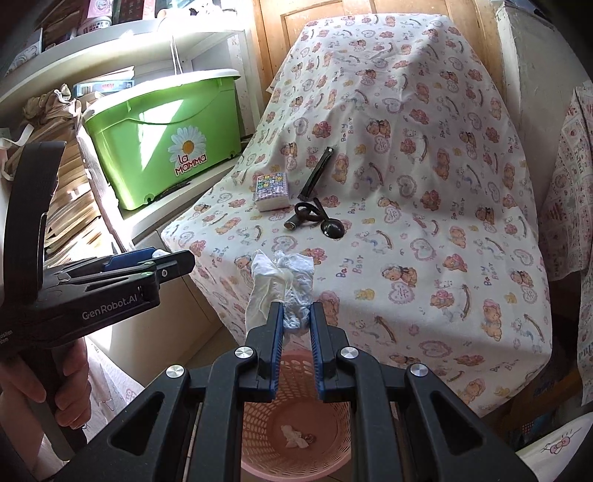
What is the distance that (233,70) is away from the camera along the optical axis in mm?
472

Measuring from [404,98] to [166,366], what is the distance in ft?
2.740

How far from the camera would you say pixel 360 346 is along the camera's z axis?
0.235 m

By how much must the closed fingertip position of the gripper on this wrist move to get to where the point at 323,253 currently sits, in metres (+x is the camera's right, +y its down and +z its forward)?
(0.030, -0.032, 0.130)

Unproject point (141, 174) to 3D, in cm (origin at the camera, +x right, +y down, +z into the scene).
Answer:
(-34.8, -17.0, 40.6)

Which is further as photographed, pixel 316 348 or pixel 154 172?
pixel 154 172

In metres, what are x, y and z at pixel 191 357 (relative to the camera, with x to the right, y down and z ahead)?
(-0.329, 0.337, 0.605)

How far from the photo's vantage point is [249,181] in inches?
16.78

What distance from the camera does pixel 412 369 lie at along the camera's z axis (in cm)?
6.5

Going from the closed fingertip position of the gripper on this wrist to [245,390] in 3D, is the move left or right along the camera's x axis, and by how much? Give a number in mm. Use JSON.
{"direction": "left", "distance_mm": 18}

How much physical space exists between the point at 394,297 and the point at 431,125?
0.270 metres

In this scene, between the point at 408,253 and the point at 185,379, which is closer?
the point at 185,379

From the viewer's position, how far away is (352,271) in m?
0.229

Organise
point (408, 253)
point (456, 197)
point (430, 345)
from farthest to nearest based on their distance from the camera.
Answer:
point (456, 197)
point (408, 253)
point (430, 345)

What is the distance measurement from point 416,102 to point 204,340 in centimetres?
80.0

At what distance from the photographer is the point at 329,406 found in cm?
45.2

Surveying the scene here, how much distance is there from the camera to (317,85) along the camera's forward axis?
0.373 m

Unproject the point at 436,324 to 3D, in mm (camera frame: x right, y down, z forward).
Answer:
(119, 63, 160)

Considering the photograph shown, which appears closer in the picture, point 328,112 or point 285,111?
point 328,112

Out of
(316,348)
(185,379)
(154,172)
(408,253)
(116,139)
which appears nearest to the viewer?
(185,379)

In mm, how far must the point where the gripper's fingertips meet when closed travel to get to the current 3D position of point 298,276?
21

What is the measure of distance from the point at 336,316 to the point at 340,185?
22.3 cm

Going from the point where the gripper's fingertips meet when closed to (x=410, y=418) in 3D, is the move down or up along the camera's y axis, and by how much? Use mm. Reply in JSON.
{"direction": "down", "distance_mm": 16}

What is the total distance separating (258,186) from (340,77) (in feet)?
0.828

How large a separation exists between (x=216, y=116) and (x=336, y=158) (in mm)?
392

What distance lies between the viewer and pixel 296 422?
17.12 inches

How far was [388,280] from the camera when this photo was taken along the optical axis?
0.692 feet
